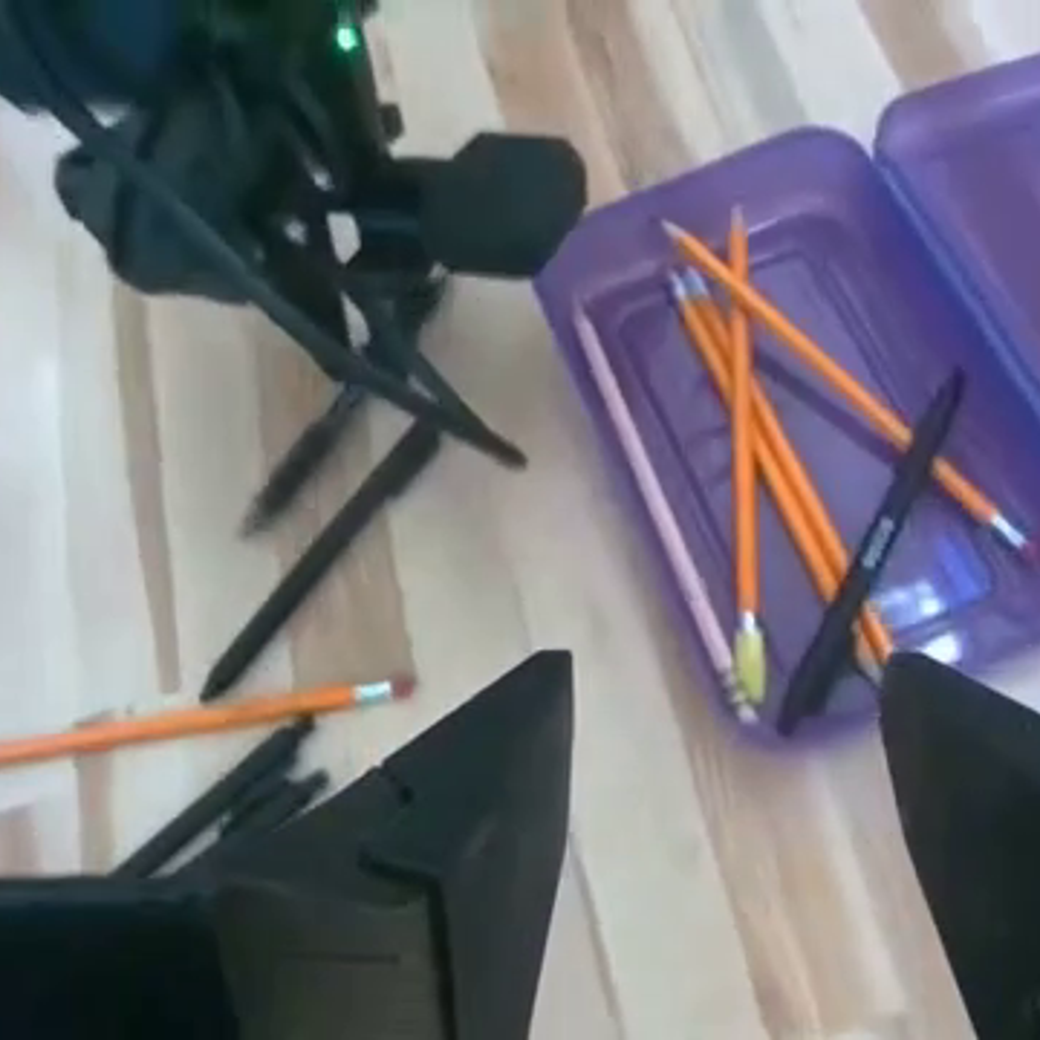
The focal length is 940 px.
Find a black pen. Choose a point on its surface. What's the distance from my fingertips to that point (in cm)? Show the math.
Where the fingertips would meet: pixel (731, 685), depth ≈ 10.9 cm
Black pen: pixel (816, 674), depth ≈ 32.3 cm
Forward = object depth - fingertip depth = 32.3 - 10.9 = 21.4 cm
Right of the fingertips ≈ 5.0 cm
Down from the fingertips ≈ 3.3 cm
Total distance = √(forward² + right² + down²) = √(21.4² + 5.0² + 3.3²) = 22.2 cm
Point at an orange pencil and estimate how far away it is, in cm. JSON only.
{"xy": [270, 709], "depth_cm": 34.5}
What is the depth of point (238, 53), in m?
0.27
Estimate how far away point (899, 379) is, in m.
0.36
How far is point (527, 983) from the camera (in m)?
0.08
